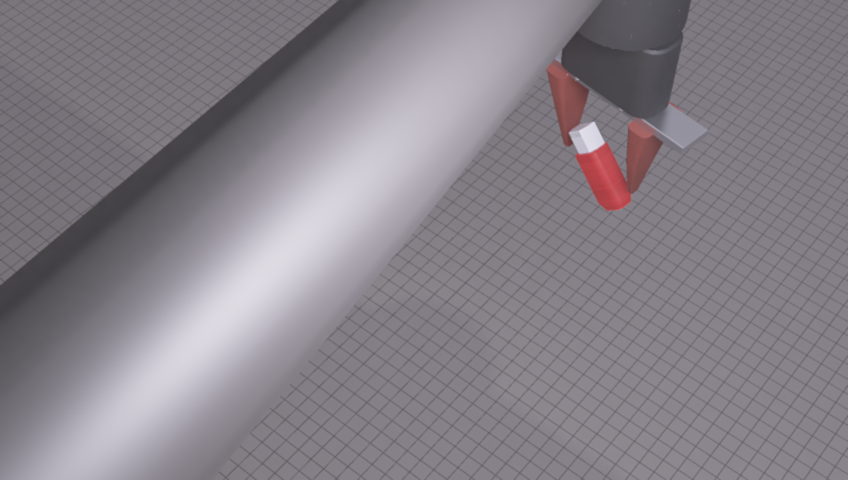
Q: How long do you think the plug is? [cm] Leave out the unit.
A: 5.8
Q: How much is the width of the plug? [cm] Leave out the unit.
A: 2.2
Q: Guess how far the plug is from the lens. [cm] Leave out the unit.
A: 74.7
